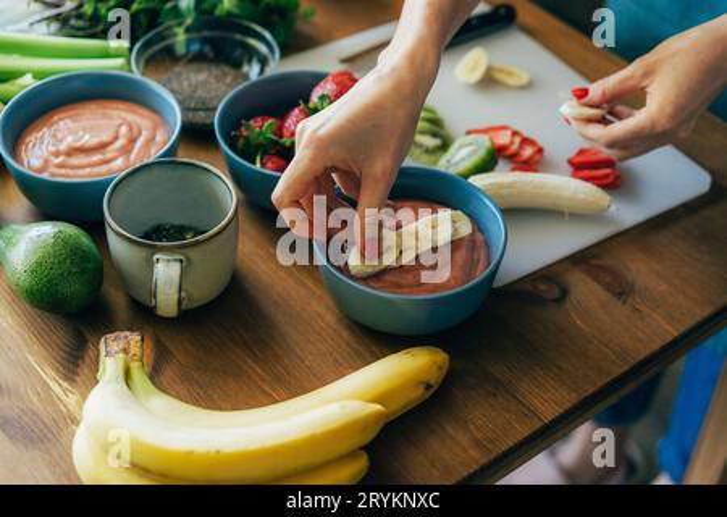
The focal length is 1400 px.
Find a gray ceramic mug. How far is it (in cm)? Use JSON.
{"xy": [180, 259], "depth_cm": 87.3}
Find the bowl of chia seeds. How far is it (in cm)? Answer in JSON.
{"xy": [204, 62], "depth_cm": 112.4}
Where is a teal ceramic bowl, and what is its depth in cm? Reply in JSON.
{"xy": [432, 304], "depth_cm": 86.8}
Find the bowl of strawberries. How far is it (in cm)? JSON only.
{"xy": [272, 125], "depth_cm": 96.9}
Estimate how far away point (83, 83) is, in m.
1.006
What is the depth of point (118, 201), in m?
0.908
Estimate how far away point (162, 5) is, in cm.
113.3
